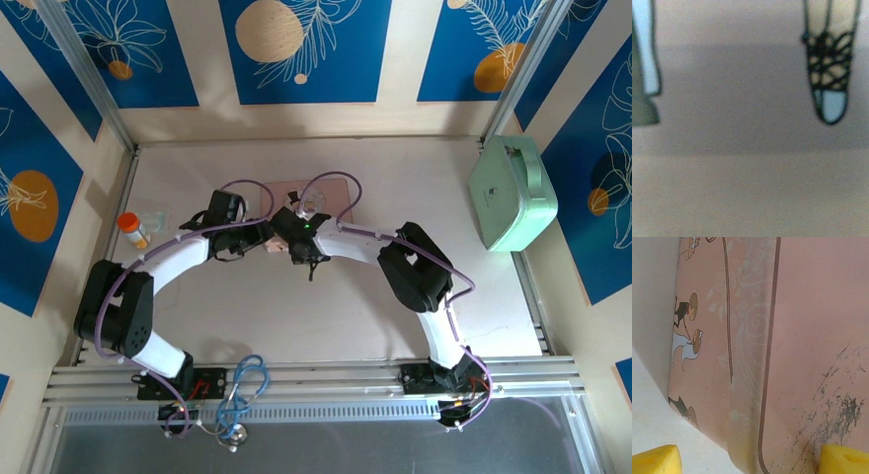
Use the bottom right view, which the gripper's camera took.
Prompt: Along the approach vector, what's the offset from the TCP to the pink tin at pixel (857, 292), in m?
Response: 0.037 metres

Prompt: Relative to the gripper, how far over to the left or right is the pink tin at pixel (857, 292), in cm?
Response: right by 4.1 centimetres

